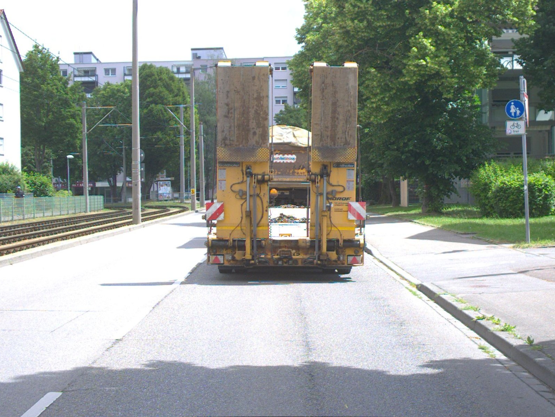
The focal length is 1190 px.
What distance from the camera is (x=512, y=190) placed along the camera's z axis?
43.7 meters

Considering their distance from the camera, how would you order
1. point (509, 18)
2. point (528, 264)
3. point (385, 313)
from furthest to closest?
point (509, 18) > point (528, 264) > point (385, 313)

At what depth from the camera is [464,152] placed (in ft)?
166

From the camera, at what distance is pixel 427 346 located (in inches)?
454

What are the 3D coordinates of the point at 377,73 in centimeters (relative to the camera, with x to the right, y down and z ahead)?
(460, -614, 5435)

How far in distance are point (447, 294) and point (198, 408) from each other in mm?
8270

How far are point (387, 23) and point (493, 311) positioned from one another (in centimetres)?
3619

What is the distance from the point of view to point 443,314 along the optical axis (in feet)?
47.2

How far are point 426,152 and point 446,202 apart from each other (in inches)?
95.0

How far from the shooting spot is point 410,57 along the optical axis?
50023mm

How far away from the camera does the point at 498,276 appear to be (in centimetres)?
1912

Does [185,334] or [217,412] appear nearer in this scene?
[217,412]

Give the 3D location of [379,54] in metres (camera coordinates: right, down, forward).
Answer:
(4.38, -6.59, 51.14)

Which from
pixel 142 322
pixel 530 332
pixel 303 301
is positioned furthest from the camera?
pixel 303 301

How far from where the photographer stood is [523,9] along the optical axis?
155 feet

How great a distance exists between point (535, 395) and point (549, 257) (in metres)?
14.5

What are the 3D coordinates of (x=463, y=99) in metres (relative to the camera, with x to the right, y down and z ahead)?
(8.53, -4.96, 54.54)

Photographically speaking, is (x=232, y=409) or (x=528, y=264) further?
(x=528, y=264)

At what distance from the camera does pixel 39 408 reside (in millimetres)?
8190

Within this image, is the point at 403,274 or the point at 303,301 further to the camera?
the point at 403,274

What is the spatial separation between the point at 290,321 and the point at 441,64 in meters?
34.1

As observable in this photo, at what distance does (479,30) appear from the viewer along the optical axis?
52.3 meters

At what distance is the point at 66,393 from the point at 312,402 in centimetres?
182
